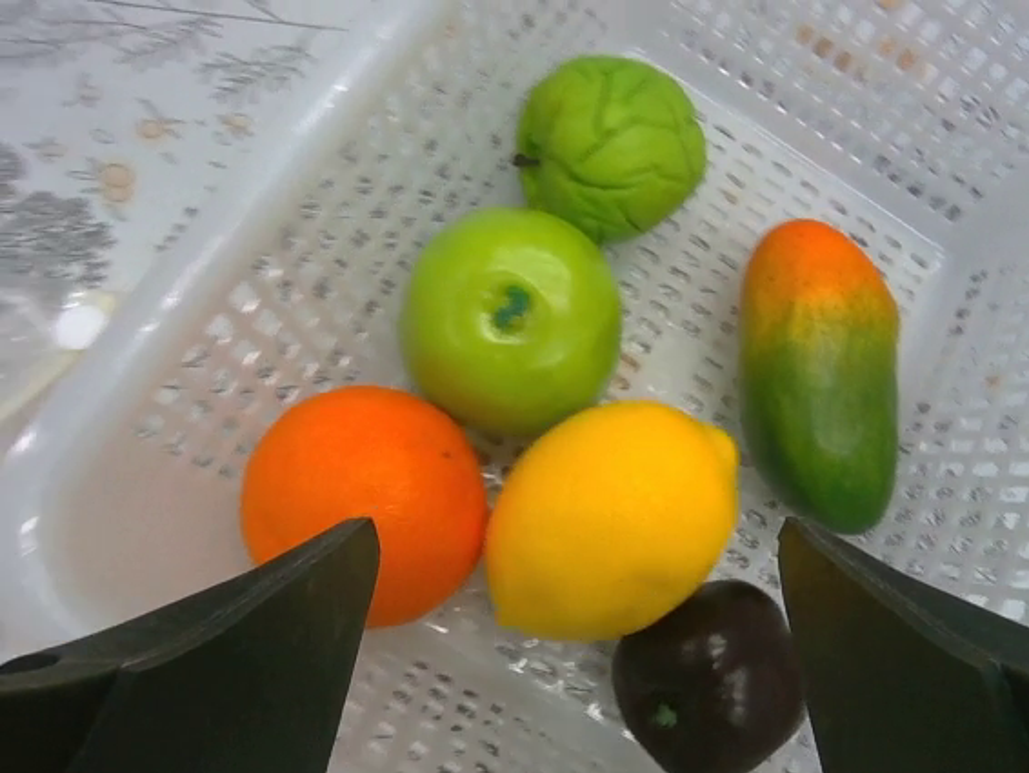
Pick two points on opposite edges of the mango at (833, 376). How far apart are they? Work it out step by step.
Physical span ~ 5.5 cm
Endpoints: (739, 376), (897, 376)
Span in pixels = 897 - 739 = 158 px
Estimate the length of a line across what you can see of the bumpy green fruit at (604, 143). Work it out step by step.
Physical span ~ 6.9 cm
Endpoints: (526, 101), (693, 191)
Span in pixels = sqrt((693 - 526)**2 + (191 - 101)**2) = 190 px
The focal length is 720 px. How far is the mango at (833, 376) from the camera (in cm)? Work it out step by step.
Depth = focal length * physical span / span in pixels = 720 * 5.5 / 158 = 25.1 cm
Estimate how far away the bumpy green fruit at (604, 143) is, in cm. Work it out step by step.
Depth = focal length * physical span / span in pixels = 720 * 6.9 / 190 = 26.1 cm
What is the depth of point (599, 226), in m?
0.261
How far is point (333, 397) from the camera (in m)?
0.211
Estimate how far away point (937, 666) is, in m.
0.082
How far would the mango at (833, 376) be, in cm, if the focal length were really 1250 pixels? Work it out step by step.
Depth = focal length * physical span / span in pixels = 1250 * 5.5 / 158 = 43.5 cm
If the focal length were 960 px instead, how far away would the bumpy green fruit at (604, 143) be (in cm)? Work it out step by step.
Depth = focal length * physical span / span in pixels = 960 * 6.9 / 190 = 34.9 cm
